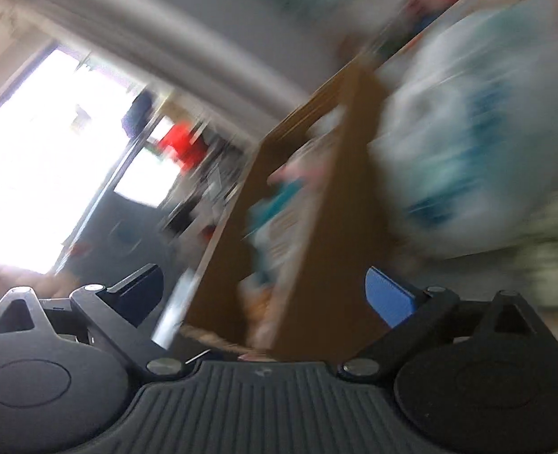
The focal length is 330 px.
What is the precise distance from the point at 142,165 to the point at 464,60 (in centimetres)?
274.3

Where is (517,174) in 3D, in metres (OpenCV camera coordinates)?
(0.182, -0.034, 0.205)

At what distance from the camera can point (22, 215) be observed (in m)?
2.07

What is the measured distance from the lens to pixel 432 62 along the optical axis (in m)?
0.27

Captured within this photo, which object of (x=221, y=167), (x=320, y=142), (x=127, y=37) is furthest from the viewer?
(x=221, y=167)

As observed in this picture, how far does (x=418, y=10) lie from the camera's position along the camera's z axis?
57.02 inches

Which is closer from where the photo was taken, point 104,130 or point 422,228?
point 422,228

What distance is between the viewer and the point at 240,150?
207.6 centimetres

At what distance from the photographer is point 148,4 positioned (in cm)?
132.5

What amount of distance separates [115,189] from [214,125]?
1044 millimetres

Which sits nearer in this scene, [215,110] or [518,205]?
[518,205]

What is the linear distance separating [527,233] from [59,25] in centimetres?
216.5

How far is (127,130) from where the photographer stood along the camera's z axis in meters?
2.16

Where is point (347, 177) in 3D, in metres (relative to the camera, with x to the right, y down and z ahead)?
(0.072, -0.051, 0.344)

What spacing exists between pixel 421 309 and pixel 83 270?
254.9 centimetres

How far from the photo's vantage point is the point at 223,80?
1646mm

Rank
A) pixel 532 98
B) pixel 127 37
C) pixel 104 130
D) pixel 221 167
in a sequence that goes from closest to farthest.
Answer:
pixel 532 98 → pixel 127 37 → pixel 221 167 → pixel 104 130

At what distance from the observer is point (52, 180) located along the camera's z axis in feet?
7.38

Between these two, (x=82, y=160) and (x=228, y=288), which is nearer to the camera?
(x=228, y=288)

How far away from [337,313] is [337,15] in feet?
6.21

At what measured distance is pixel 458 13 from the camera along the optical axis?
1.474ft

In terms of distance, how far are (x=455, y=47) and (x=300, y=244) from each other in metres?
0.23

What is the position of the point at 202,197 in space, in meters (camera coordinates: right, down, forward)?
(-0.519, -0.200, 2.239)
